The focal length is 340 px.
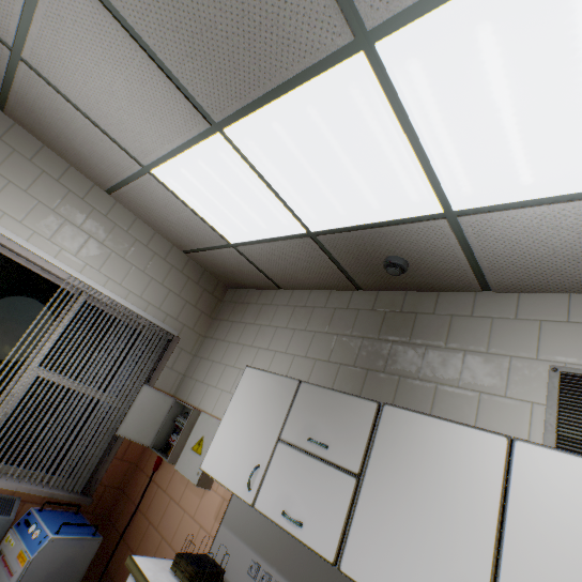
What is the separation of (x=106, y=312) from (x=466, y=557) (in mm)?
3502

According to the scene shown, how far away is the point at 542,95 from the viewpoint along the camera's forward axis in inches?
48.2

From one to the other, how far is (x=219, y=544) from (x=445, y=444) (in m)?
1.89

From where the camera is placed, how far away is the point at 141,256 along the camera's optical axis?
11.9ft

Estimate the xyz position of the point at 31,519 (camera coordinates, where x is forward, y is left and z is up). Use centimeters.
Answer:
(262, 199, -174)

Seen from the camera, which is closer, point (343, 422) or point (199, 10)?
point (199, 10)

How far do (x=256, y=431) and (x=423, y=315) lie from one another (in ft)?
4.78

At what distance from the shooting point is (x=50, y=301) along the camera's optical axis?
9.61 feet

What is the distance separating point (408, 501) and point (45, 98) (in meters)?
3.36

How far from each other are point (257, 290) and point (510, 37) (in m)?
3.25

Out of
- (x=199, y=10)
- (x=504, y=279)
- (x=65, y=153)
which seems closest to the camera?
(x=199, y=10)

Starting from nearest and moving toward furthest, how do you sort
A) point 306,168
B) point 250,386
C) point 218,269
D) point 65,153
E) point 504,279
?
1. point 306,168
2. point 504,279
3. point 250,386
4. point 65,153
5. point 218,269

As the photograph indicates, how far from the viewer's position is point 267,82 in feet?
5.18

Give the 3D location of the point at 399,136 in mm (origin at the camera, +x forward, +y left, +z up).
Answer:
(1577, -501, 720)

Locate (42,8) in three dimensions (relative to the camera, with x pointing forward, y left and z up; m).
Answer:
(1.67, 1.29, 1.47)

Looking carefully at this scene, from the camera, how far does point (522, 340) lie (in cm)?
210

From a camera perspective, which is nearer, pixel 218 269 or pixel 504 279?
pixel 504 279

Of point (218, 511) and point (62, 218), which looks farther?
point (62, 218)

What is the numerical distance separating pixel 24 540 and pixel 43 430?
2.98 ft

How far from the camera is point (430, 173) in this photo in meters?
1.71

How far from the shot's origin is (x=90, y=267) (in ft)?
10.8

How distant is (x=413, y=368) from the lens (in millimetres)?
2406

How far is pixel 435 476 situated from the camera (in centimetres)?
161
